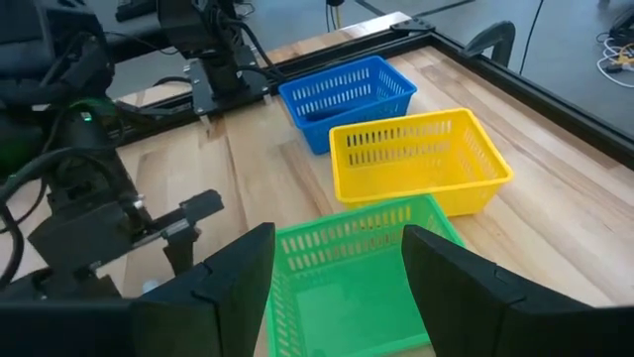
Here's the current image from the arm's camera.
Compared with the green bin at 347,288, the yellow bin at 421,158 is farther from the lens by 0.090 m.
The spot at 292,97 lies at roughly 0.455 m from the camera.
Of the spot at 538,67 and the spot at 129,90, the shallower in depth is the spot at 129,90.
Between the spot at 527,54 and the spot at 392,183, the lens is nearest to the spot at 392,183.
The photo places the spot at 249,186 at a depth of 0.398 m.
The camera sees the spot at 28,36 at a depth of 0.239 m.
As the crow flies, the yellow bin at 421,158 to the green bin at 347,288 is 0.179 m.
